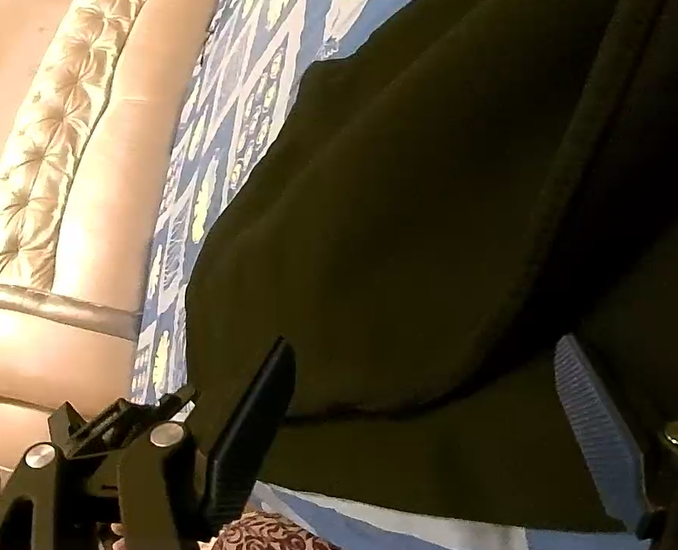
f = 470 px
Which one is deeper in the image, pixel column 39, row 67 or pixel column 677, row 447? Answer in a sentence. Pixel column 39, row 67 lies farther out.
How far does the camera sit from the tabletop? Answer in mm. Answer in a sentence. I can't find the tabletop in this picture.
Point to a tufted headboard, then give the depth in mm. column 67, row 155, 1176 millimetres
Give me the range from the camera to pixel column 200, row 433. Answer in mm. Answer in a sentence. I'd say 87 millimetres.
